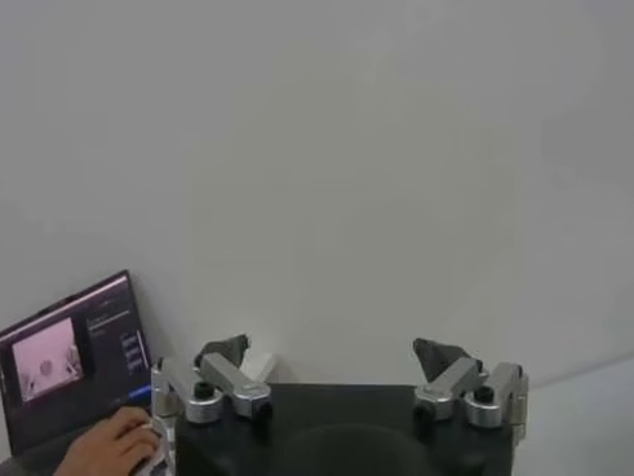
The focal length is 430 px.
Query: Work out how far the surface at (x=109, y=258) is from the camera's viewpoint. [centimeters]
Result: 79.2
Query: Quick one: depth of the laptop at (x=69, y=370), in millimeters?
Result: 795
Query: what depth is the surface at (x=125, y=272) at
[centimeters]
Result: 78.2
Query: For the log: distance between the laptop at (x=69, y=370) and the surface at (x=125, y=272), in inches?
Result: 8.7
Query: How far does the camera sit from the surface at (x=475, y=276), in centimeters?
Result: 65.7
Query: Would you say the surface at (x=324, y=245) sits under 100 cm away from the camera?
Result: Yes.
